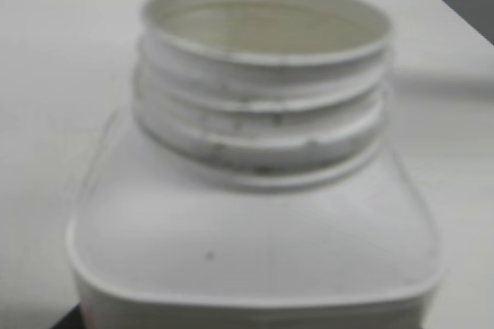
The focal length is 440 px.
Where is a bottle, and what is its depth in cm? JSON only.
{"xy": [251, 238], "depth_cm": 19.9}
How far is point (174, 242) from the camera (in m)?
0.19
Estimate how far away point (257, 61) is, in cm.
33.4
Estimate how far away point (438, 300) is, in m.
0.18
